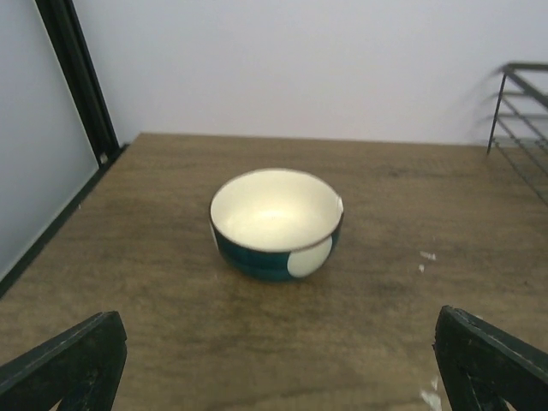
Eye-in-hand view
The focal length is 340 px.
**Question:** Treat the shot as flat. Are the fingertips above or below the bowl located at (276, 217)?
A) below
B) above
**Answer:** A

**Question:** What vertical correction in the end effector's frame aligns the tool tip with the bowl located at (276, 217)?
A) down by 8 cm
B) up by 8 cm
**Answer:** A

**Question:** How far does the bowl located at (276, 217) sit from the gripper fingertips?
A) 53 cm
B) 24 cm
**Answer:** B

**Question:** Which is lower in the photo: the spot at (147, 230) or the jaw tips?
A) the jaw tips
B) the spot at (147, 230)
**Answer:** A

